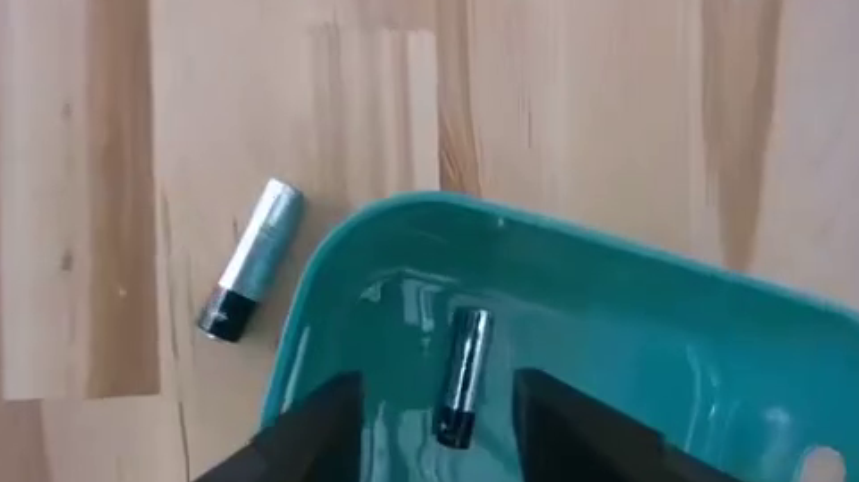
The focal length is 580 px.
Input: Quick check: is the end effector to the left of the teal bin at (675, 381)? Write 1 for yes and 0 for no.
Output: 1
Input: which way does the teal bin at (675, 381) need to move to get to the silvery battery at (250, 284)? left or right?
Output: Left.
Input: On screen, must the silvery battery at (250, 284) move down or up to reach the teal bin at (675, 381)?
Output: Down.
